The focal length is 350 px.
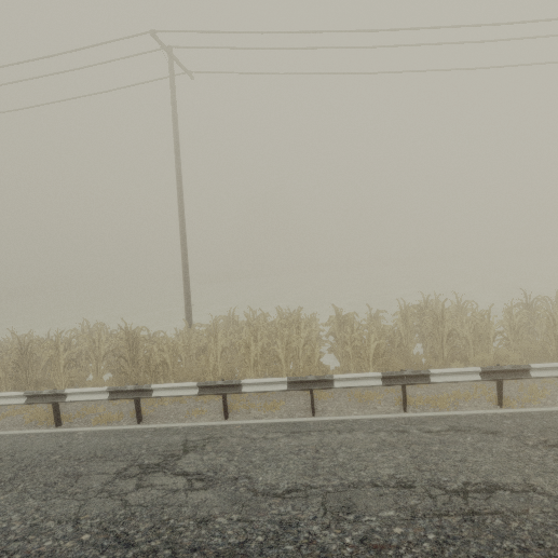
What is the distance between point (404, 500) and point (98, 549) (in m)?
3.85

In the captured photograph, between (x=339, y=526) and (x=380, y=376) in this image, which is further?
(x=380, y=376)

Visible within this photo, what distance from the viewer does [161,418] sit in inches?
328

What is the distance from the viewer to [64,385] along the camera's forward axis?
10413 mm

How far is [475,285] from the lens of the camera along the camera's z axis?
31142mm

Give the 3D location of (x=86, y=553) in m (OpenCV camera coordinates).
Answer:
(-2.28, 3.28, 4.18)

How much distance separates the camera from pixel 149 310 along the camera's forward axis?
114ft

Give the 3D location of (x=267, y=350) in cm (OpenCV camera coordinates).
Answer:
(-32, 206, 984)

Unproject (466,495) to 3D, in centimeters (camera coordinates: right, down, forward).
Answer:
(250, 289, 435)

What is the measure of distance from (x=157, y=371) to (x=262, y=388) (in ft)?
15.9

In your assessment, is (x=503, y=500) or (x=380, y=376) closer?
(x=503, y=500)

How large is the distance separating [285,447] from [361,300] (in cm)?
2280

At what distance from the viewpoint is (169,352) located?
32.4 ft

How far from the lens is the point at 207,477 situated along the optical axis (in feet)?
17.8

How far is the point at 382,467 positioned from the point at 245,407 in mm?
3959

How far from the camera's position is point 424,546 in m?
3.67

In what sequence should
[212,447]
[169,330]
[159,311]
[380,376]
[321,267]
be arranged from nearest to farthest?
[212,447] < [380,376] < [169,330] < [159,311] < [321,267]

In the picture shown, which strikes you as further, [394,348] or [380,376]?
[394,348]

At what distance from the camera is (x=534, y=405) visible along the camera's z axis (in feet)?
23.0

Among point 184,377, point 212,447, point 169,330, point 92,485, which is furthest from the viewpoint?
point 169,330
